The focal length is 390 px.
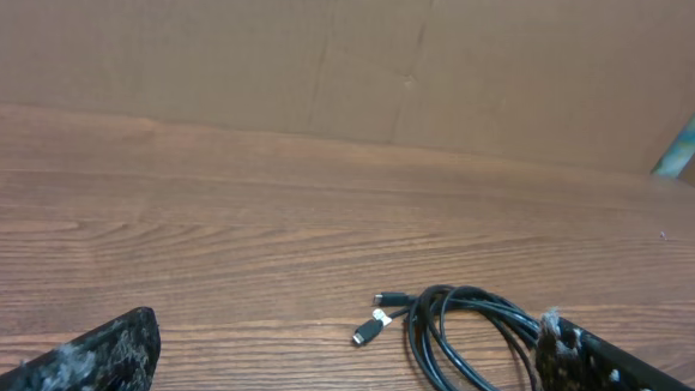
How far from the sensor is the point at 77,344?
0.072m

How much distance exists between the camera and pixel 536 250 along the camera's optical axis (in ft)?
1.586

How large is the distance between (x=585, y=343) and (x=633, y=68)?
2.830ft

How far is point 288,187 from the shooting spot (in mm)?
479

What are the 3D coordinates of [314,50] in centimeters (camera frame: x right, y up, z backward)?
(-4.9, 21.3, -57.3)

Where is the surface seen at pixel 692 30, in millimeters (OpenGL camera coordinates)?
(644, 308, -710)

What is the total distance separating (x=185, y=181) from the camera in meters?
0.440

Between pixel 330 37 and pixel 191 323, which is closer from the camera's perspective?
pixel 191 323

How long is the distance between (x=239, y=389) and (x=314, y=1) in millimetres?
489

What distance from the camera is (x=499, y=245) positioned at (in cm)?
47.2

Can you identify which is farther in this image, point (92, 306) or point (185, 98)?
point (185, 98)

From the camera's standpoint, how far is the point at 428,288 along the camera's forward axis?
1.157 ft

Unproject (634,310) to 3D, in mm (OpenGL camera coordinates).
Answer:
(315, -126, -419)

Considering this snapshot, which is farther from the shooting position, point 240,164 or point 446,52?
point 446,52

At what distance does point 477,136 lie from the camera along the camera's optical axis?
72.2cm

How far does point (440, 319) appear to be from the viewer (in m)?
0.317

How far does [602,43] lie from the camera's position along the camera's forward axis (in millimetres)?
682

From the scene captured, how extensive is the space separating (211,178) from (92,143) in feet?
0.496

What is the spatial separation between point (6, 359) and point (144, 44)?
412mm

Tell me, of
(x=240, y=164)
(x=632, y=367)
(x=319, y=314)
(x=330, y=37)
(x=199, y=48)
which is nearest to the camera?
(x=632, y=367)

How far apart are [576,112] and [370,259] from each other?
1.965ft

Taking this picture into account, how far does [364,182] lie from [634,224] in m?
0.453

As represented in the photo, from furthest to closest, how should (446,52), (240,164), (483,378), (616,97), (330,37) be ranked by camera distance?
(616,97)
(446,52)
(330,37)
(240,164)
(483,378)
